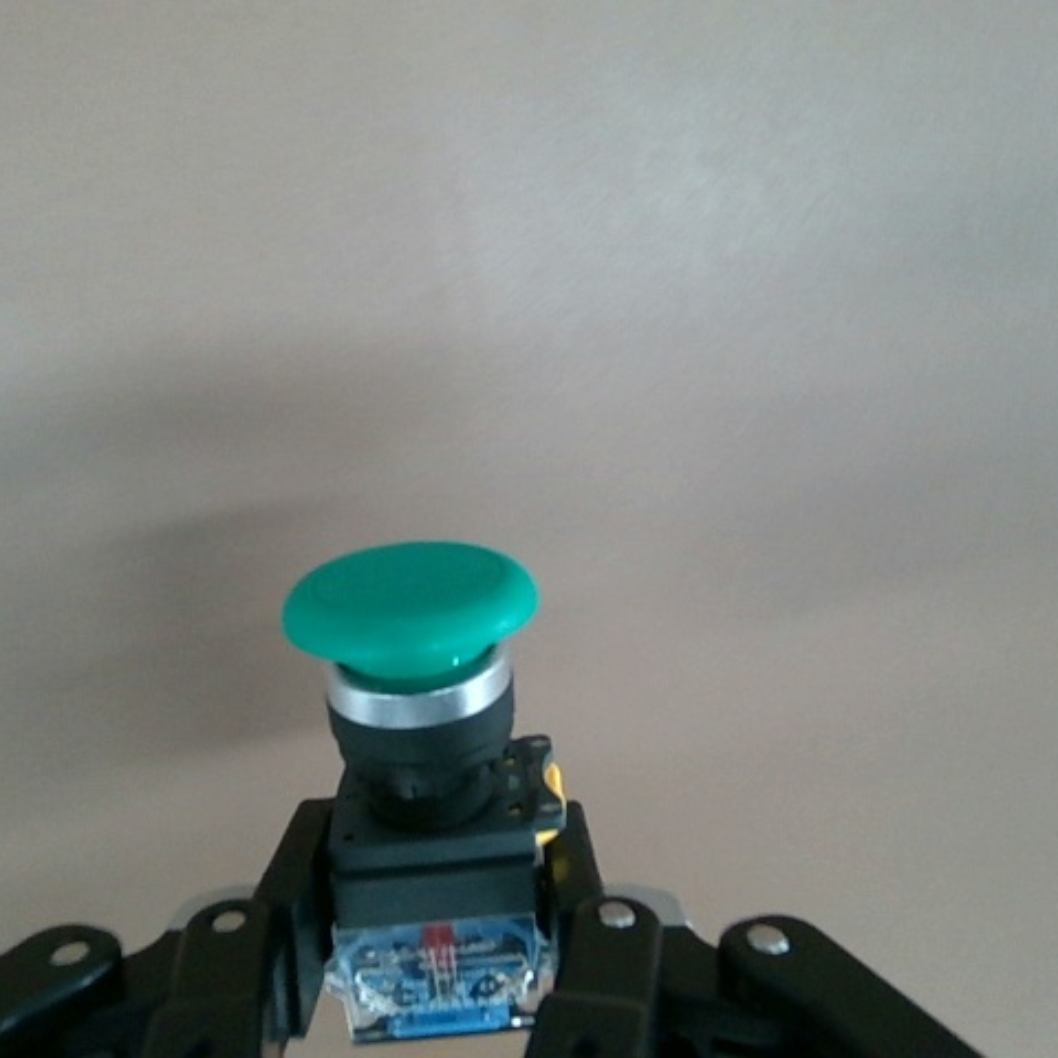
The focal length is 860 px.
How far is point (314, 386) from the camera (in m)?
0.28
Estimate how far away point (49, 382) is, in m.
0.28
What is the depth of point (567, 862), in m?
0.13
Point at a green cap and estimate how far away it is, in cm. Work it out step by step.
Position in the image: (406, 616)
Edges: (283, 616), (532, 616)
Size in the image = 532 - 283 = 249 px
Actual size ≈ 3.8 cm
Distance = focal length × actual size / size in the image = 860 × 3.8 / 249 = 13.1 cm
